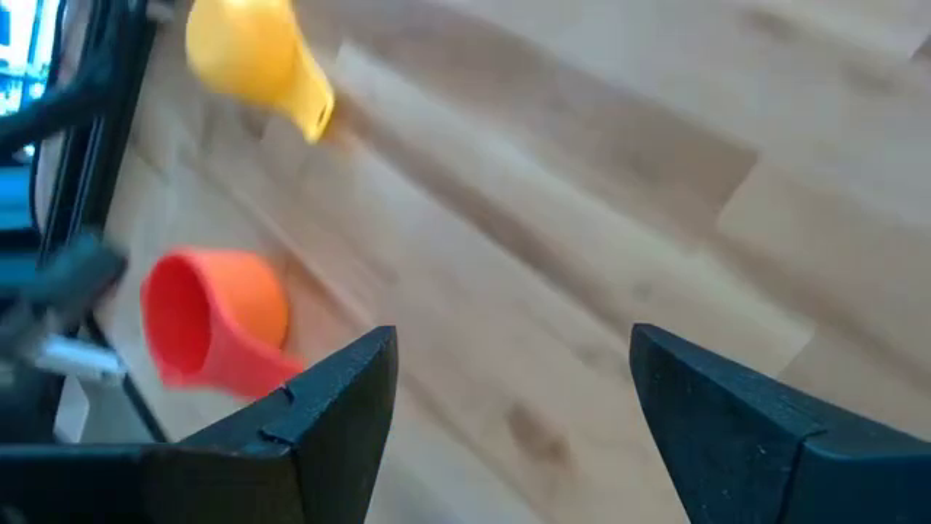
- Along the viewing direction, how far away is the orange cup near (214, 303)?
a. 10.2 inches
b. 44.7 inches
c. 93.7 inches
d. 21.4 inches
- a.
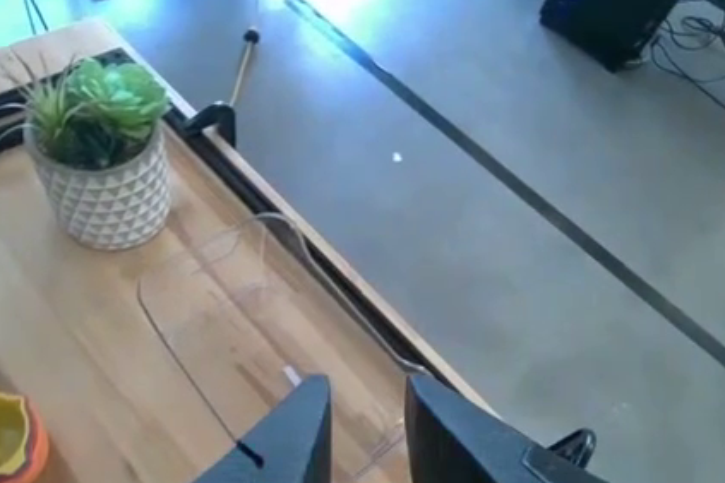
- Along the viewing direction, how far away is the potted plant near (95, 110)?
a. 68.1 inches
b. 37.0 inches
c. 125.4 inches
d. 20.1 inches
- d.
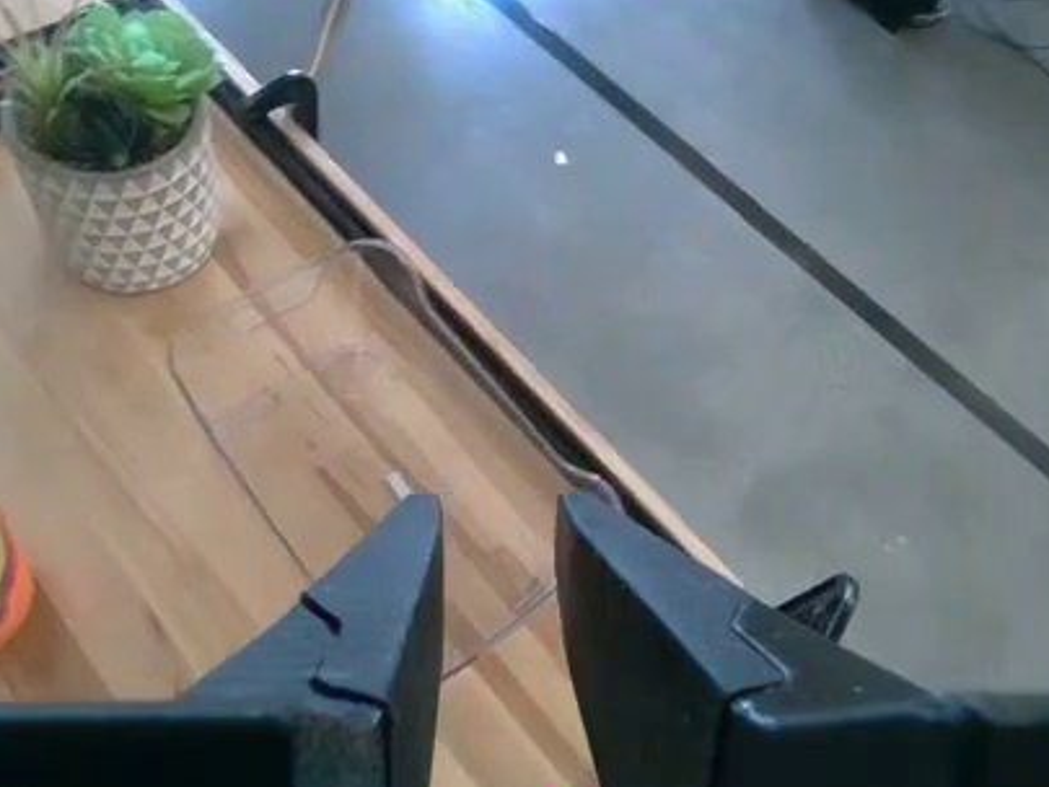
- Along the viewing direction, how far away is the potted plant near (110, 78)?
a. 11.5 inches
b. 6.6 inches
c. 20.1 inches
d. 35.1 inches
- c.
